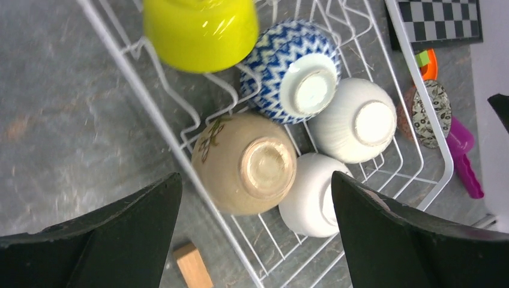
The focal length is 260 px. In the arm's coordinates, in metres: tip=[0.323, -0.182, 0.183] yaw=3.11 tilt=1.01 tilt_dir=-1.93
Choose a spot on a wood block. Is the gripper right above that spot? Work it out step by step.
Wood block: at (186, 254)
Spot straight below the gripper: (204, 169)
Gap right in the picture ≈ -0.007 m
Gap up in the picture ≈ -0.092 m
Picture right, in the arm's axes = (cos(yaw), sin(yaw)) = (cos(3.11), sin(3.11)) = (-1.000, 0.032)
Picture up, in the arm's axes = (-sin(yaw), cos(yaw)) = (-0.032, -1.000)
Move = gap right * picture right + gap up * picture up = -0.007 * (-1.000, 0.032) + (-0.092) * (-0.032, -1.000) = (0.010, 0.092) m
Goal = tip + move = (0.323, -0.182) + (0.010, 0.092) = (0.333, -0.090) m
Distance to move = sqrt(0.010^2 + 0.092^2) = 0.093 m
Lined up (within 0.02 m)? 0.093 >= 0.02, so no
